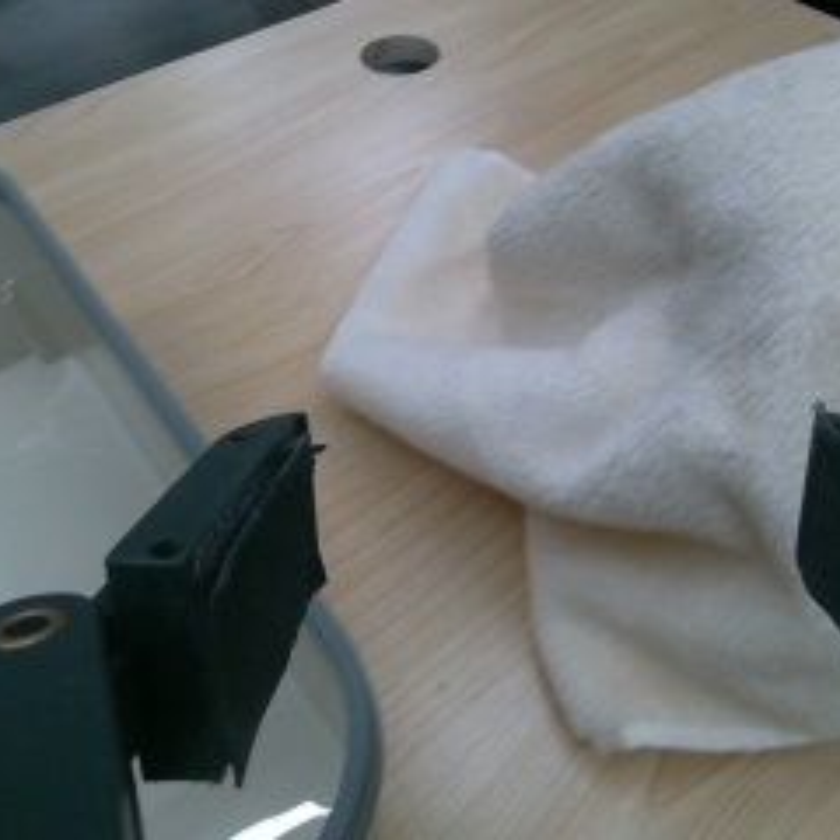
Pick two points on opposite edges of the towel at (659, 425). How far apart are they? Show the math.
Physical size: about 17.6 cm
Edge pixels: (659, 110), (659, 747)
Size in the image = 747 - 110 = 637 px
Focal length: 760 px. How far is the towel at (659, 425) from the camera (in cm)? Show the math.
Depth = focal length * physical size / size in the image = 760 * 17.6 / 637 = 21.0 cm
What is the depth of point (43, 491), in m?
0.275
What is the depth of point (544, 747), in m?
0.223
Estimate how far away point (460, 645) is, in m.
0.241
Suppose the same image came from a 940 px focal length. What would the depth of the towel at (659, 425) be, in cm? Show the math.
Depth = focal length * physical size / size in the image = 940 * 17.6 / 637 = 26.0 cm
